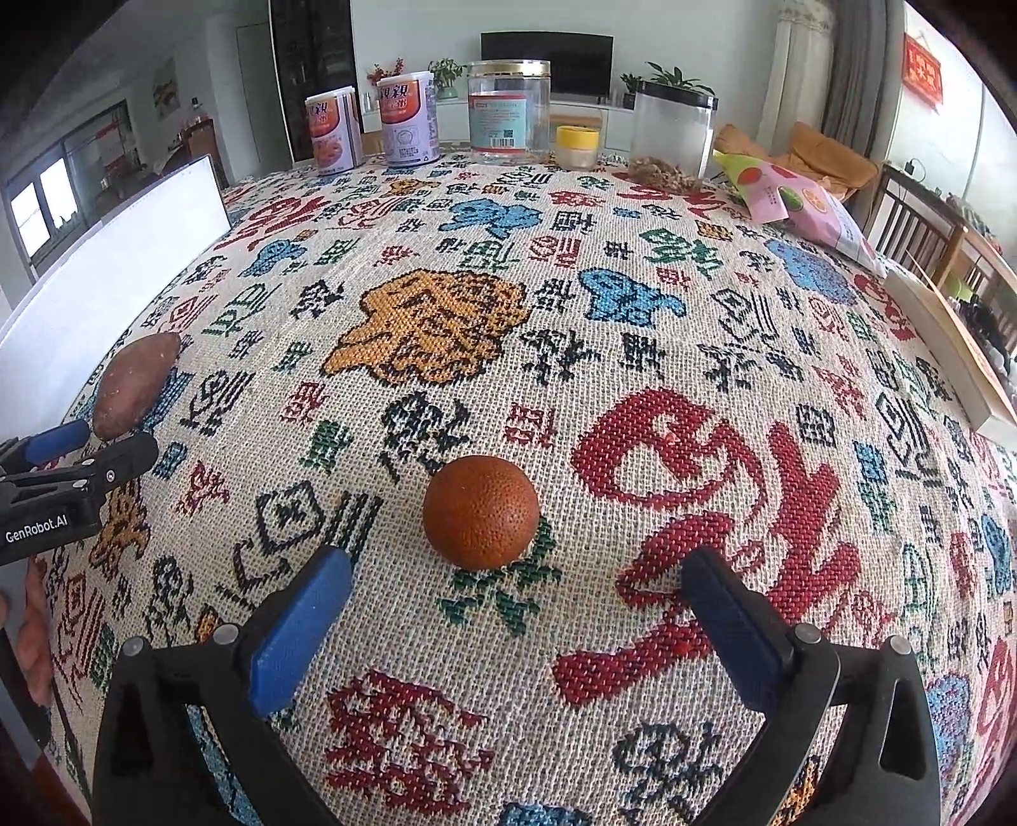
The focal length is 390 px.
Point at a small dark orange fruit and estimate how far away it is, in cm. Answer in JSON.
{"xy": [482, 512], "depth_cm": 9.5}
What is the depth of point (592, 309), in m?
0.181
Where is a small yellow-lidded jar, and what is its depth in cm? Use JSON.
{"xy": [577, 147], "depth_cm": 31.2}
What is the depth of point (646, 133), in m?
0.283
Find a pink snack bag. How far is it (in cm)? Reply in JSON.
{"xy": [801, 201], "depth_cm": 24.3}
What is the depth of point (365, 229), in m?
0.249
